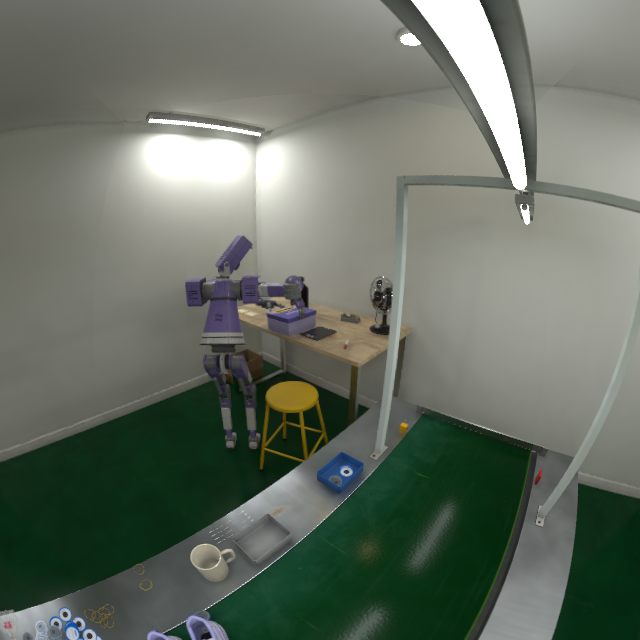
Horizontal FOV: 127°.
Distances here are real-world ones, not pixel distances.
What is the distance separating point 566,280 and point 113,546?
10.447ft

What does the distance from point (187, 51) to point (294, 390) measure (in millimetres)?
2163

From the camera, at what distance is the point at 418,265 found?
1.975 metres

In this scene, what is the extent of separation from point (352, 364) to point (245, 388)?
764mm

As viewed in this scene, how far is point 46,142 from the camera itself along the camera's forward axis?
120.8 cm

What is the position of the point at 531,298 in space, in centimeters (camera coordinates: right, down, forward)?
(134.1, -13.6, 148.2)

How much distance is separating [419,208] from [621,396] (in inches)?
77.69

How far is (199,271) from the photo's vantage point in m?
2.675

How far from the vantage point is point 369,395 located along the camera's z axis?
257.5 cm

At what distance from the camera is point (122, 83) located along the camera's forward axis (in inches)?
42.62

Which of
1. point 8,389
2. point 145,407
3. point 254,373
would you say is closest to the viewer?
point 8,389

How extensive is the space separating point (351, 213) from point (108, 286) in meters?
2.164

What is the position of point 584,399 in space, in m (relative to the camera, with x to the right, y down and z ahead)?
(1.778, 0.534, 1.304)

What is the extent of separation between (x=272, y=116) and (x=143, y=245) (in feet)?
5.459

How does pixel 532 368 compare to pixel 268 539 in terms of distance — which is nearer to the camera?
pixel 268 539

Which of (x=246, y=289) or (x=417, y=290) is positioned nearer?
(x=246, y=289)

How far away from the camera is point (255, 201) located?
2973mm

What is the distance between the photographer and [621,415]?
3.601ft

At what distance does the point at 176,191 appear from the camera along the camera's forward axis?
7.446ft

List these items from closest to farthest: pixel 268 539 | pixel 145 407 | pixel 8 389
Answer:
pixel 268 539, pixel 8 389, pixel 145 407

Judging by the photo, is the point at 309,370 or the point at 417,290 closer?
the point at 417,290

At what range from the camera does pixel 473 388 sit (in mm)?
1886

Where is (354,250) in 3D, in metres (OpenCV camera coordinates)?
(0.283, -0.571, 2.310)
